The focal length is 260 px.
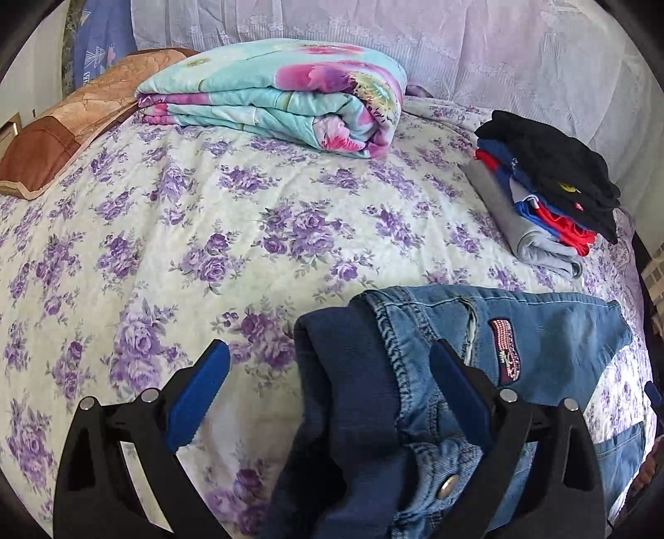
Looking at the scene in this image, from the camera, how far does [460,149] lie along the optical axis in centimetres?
45.6

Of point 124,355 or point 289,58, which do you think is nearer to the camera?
point 124,355

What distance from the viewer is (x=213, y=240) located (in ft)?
0.610

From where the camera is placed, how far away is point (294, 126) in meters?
0.280

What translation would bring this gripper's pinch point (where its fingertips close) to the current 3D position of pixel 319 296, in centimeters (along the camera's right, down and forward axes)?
(-0.6, -1.9, 4.2)

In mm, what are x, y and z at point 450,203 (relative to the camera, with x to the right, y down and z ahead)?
(163, -93, 308)

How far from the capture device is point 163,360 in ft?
0.415

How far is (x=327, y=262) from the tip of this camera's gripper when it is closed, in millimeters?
73

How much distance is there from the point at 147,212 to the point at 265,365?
18.0cm

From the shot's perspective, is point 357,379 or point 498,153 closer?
point 357,379

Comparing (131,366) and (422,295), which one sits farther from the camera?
(422,295)

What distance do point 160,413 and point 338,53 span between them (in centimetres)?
53.8

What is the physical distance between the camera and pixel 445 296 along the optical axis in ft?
0.585

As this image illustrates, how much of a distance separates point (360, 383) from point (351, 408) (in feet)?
0.046

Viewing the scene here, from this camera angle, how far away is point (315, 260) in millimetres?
190

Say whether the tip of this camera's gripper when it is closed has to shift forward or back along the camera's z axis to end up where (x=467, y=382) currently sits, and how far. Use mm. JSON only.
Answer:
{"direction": "back", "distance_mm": 57}

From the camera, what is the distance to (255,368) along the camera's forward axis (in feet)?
0.452

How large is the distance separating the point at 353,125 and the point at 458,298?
233mm

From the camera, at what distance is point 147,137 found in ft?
0.877

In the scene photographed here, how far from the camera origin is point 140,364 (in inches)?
4.57

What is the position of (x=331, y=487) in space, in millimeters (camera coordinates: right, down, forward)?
(1, 107, 94)

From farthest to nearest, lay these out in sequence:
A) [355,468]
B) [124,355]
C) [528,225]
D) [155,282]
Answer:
1. [528,225]
2. [155,282]
3. [124,355]
4. [355,468]

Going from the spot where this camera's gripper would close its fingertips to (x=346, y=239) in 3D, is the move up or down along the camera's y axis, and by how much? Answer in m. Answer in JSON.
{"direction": "up", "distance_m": 0.062}

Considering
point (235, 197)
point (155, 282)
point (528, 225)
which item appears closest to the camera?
point (155, 282)

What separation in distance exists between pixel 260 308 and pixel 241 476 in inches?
4.21

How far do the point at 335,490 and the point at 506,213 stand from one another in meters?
0.366

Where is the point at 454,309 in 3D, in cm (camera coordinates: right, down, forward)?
(9.2, 2.7, 17.1)
